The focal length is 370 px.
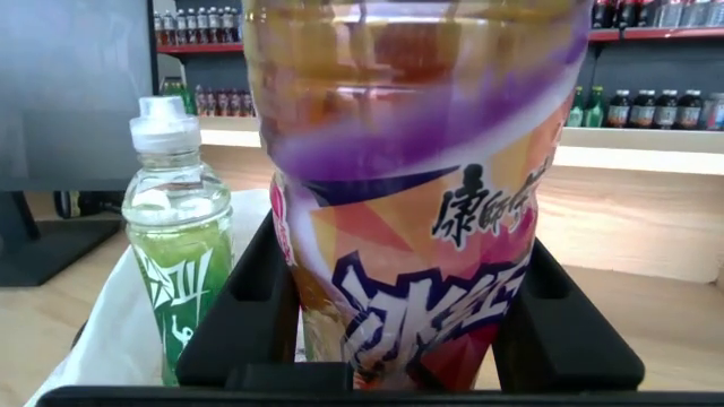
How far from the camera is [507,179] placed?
6.2cm

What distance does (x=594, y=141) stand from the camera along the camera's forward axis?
37.2 centimetres

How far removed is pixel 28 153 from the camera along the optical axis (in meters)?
0.469

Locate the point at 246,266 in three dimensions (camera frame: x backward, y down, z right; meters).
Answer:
(-0.087, 0.015, -0.027)

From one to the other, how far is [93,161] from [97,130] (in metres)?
0.039

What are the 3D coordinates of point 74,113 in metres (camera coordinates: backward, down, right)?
(-0.460, -0.109, -0.358)

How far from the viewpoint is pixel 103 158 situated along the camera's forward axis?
46.4 cm

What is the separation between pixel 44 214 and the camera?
61.7 cm

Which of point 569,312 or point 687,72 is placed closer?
point 569,312

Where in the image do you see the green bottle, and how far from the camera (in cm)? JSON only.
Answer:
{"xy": [177, 244], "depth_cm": 22.6}

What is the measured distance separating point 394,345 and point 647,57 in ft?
6.467

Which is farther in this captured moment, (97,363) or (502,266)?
(97,363)

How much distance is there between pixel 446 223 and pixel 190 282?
221 millimetres

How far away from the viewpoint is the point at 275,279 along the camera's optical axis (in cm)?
8.6

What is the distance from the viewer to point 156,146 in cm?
22.1

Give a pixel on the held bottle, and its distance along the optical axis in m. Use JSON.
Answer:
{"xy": [413, 180], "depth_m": 0.059}

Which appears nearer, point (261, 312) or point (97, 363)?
point (261, 312)

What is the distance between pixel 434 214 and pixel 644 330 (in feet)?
1.388

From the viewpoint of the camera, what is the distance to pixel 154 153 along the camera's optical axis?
22.2cm
